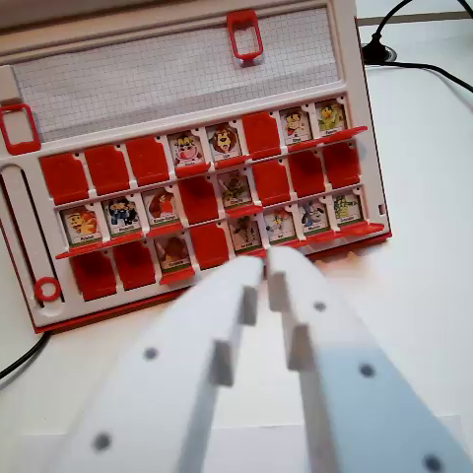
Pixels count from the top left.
the Monkey card at <223, 135> width (real):
23 mm.
width of the red flap board at <63, 171> in scene:
28 mm.
the red flap board at <63, 171> depth value:
258 mm.
